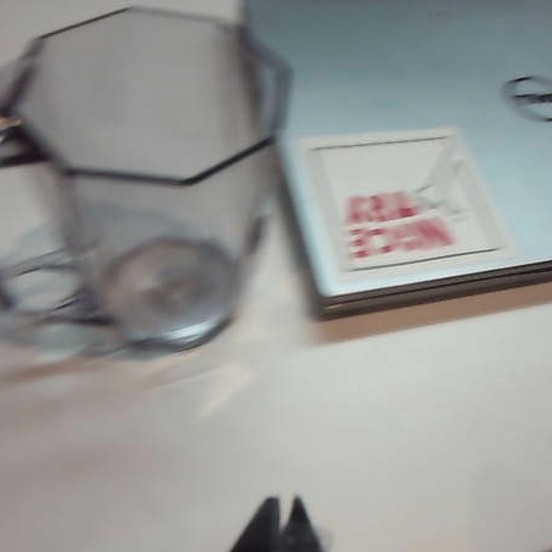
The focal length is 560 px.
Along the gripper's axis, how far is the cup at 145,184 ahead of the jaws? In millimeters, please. 77 millimeters.
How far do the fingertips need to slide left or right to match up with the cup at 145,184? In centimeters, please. 4.2 centimeters to the left.
